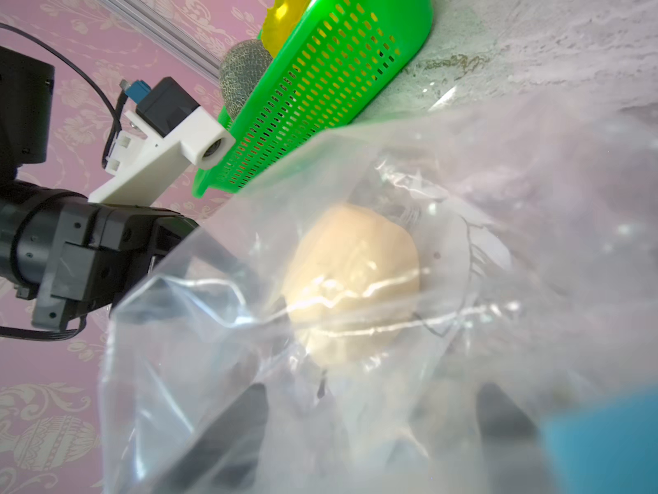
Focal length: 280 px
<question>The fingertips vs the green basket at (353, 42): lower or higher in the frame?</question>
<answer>lower</answer>
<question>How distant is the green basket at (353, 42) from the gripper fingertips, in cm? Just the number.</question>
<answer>25.3</answer>
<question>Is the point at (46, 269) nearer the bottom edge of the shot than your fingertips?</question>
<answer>no</answer>
